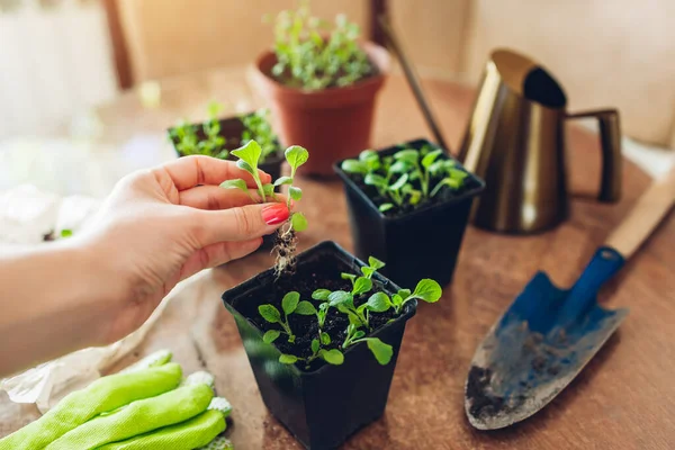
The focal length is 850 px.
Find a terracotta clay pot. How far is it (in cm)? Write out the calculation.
Location: (324, 113)
Endpoints: (272, 115), (374, 110)
Size in pixels = sqrt((374 - 272)**2 + (115 - 110)**2) = 102 px
Real size ~ 9.6 cm
Distance = focal length * real size / size in pixels = 850 * 9.6 / 102 = 80.0 cm
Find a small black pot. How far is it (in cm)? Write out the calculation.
Location: (411, 230)
Endpoints: (349, 214), (461, 240)
Size in pixels = sqrt((461 - 349)**2 + (240 - 214)**2) = 115 px
Real size ~ 9.1 cm
Distance = focal length * real size / size in pixels = 850 * 9.1 / 115 = 67.3 cm
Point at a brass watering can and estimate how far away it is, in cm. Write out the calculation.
Location: (529, 146)
Endpoints: (513, 52), (540, 230)
Size in pixels = sqrt((540 - 513)**2 + (230 - 52)**2) = 180 px
Real size ~ 15.8 cm
Distance = focal length * real size / size in pixels = 850 * 15.8 / 180 = 74.6 cm
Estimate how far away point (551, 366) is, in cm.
63.9
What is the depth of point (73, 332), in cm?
52.6
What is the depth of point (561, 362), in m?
0.642
